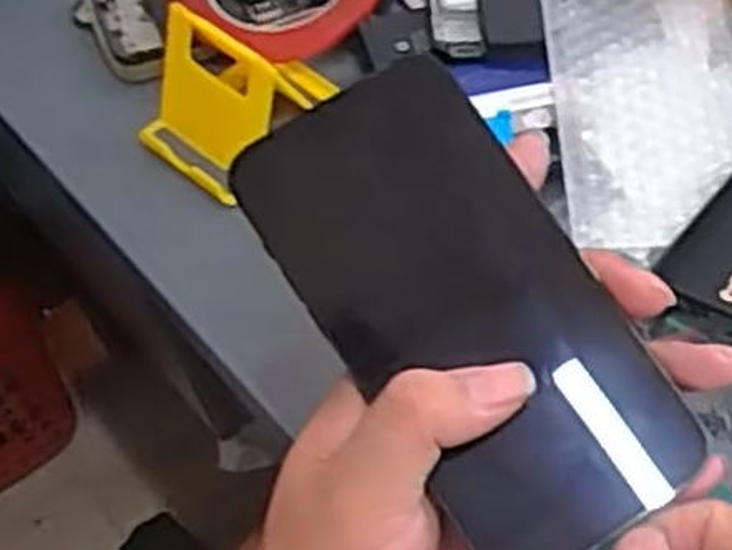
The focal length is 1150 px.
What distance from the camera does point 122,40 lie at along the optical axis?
631 millimetres

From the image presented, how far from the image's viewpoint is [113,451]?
1.392 metres

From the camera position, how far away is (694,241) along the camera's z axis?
1.570ft

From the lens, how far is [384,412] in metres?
0.320

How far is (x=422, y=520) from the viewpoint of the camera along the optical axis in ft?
1.079

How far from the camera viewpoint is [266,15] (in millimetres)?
630

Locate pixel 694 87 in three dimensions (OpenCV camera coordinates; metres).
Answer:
(0.152, -0.087, 0.526)

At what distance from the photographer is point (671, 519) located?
12.51 inches

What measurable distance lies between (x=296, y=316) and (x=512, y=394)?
7.76 inches

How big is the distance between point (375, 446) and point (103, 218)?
0.300m

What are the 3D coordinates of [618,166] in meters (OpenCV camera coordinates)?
(0.112, -0.048, 0.510)

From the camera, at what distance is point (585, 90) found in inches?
21.07

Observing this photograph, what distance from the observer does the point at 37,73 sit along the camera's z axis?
25.68 inches

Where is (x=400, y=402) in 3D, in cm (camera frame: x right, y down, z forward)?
(1.0, 3.5, 31.9)
